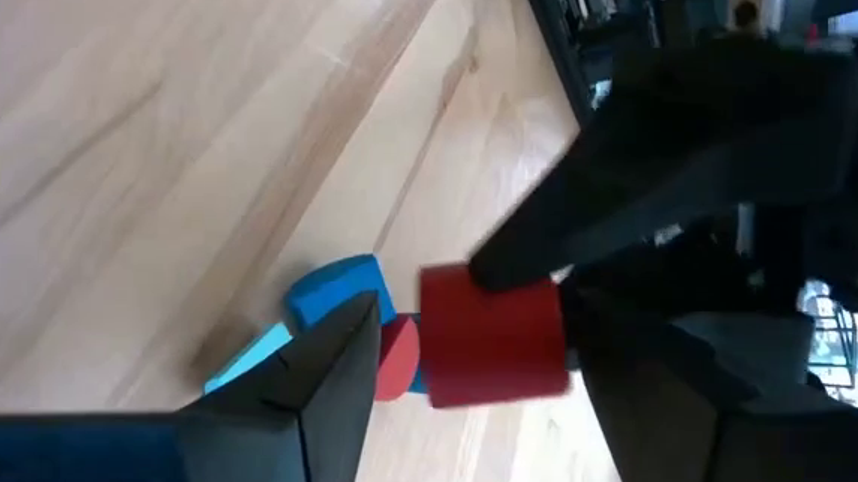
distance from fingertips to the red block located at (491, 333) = 1.1 cm
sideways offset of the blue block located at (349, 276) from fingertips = 4.0 cm to the left
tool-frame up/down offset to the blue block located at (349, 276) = 3.2 cm down
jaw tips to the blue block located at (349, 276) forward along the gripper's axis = 7.8 cm
